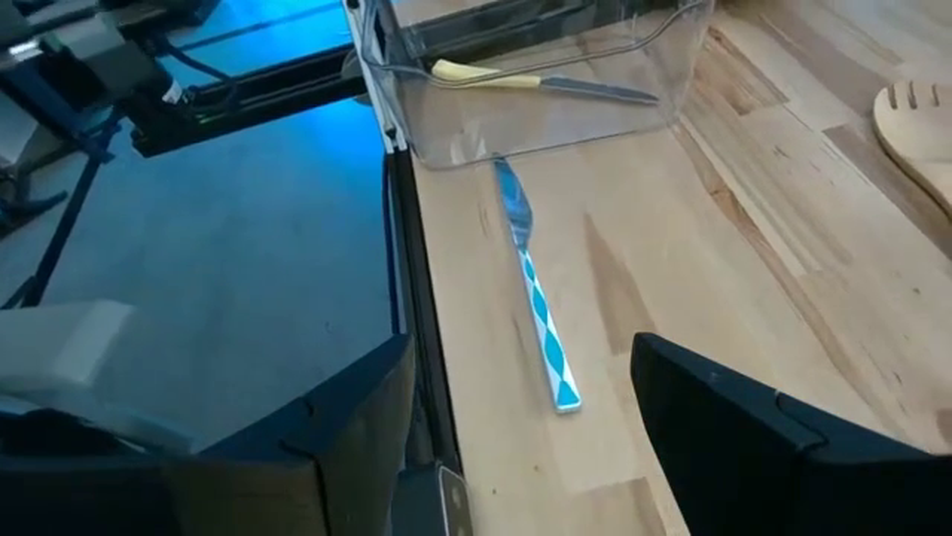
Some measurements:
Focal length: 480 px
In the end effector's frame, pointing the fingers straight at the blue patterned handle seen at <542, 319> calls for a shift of 2.6 cm right and 8.2 cm down.
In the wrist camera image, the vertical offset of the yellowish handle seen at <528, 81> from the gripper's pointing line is 6.1 cm up.
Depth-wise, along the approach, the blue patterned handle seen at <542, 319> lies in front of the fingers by 18.0 cm.
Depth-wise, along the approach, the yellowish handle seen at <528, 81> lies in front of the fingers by 39.2 cm.
